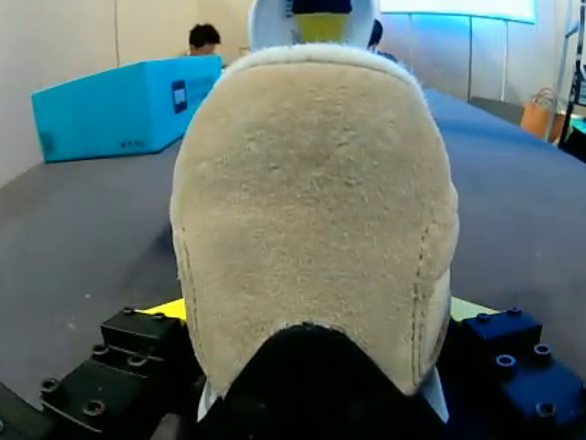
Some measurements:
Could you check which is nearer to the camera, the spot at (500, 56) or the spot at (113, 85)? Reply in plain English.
The spot at (113, 85) is nearer the lens.
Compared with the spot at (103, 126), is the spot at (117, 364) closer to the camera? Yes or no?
Yes
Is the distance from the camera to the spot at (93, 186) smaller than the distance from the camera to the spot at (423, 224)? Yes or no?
No
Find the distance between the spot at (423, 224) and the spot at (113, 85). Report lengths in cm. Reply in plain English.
The distance is about 47.6 cm.
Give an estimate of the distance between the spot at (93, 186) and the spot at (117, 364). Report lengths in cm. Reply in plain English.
Best guess: 34.3 cm.
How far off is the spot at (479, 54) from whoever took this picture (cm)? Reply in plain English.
It's roughly 157.0 cm from the lens.
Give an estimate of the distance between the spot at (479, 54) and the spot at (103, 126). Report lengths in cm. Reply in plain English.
Somewhere around 218.9 cm.
